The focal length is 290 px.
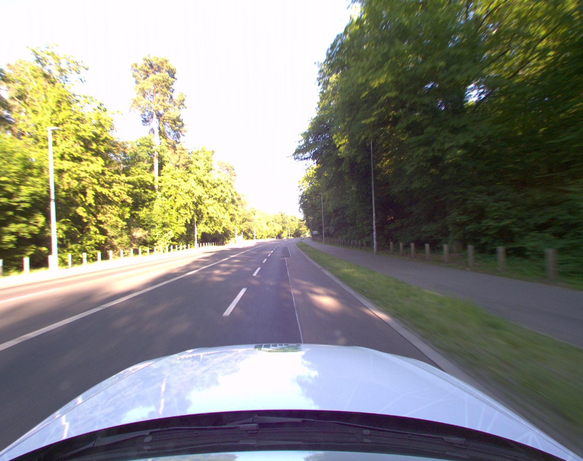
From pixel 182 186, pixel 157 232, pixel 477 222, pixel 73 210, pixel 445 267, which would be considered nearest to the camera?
pixel 445 267

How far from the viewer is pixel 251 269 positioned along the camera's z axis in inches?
560

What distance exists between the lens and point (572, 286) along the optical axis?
7.55 metres

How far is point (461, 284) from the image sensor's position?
8.54 meters

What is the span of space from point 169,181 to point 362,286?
34661 millimetres

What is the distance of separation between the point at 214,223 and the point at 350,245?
24705 millimetres

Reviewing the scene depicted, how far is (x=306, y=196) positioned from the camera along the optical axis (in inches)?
2789

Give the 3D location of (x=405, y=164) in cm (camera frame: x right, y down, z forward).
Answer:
(577, -332, 1526)

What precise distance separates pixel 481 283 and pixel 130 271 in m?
14.4

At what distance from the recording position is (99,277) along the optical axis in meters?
11.9

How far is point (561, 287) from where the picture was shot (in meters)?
7.61

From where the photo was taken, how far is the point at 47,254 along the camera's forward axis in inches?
726

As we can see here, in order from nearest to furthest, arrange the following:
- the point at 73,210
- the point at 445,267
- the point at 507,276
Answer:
the point at 507,276, the point at 445,267, the point at 73,210

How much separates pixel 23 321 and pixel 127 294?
2763 millimetres

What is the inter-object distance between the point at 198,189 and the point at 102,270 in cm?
3472

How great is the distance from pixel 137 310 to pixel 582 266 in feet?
38.1

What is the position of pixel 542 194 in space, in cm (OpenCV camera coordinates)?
(1058, -152, 1300)

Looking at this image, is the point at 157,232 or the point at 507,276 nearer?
the point at 507,276

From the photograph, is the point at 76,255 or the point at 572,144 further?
the point at 76,255

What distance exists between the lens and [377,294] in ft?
24.9

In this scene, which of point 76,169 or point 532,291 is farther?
point 76,169

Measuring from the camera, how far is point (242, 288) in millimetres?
8644

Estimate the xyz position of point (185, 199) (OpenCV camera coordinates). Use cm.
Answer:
(-1426, -408, 3780)
